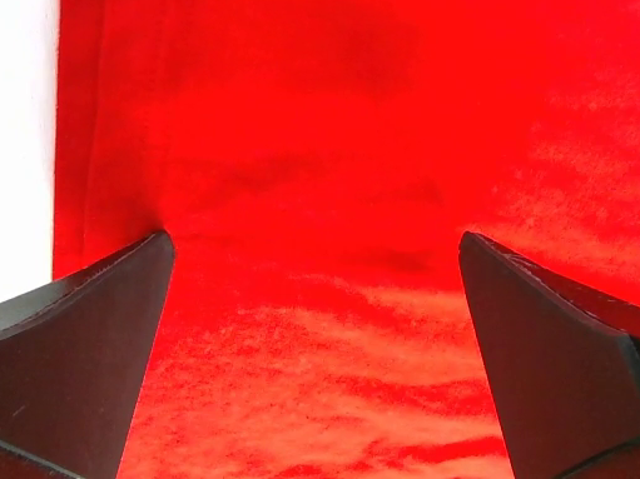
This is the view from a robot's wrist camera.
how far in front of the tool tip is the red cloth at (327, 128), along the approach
Still 1.8 cm.
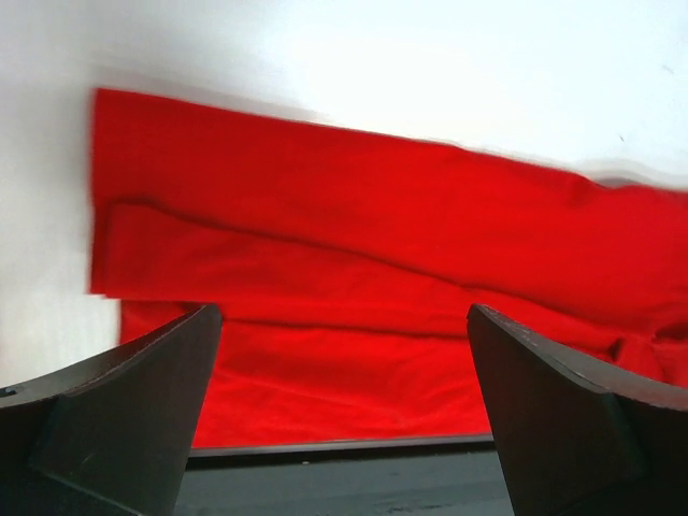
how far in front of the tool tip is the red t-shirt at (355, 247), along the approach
Still 7.3 cm.
